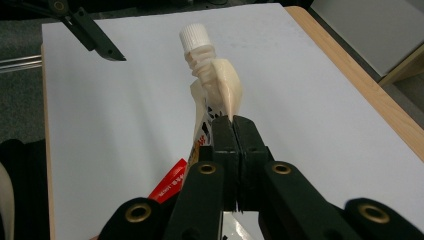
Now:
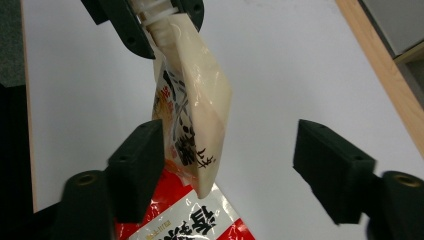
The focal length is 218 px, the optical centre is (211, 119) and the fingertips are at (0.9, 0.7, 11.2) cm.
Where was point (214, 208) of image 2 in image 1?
[229, 232]
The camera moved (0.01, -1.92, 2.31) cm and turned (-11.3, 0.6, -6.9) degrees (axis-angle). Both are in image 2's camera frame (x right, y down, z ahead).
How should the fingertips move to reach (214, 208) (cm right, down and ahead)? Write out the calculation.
In image 1: (229, 232)
Lens distortion: small
With the camera's turn undone = (229, 232) rotated by (11.3, -0.6, 6.9) degrees = (215, 183)
Shift in y = 183 - 208 = -25 px
Pixels from centre = 183 - 119 = 64 px
Depth = (focal length * move down - pixels from centre * move ahead) / shift = (218 * (-1.92) - 64 * 2.31) / (-25) = (-418.56 - 147.84) / (-25) = -566.4 / (-25) = 22.7 cm
Right of the camera = (x - centre x) * depth / focal length = (214 - 211) * 22.7 / 218 = 0.3 cm
Down from the camera = (y - centre y) * depth / focal length = (208 - 119) * 22.7 / 218 = 9.3 cm
From the fingertips = (right, down, depth) - fingertips = (0.3, 9.3, 22.7) - (0.9, 0.7, 11.2) = (-0.6, 8.6, 11.5) cm
Would closing now pinch that exact spot? no
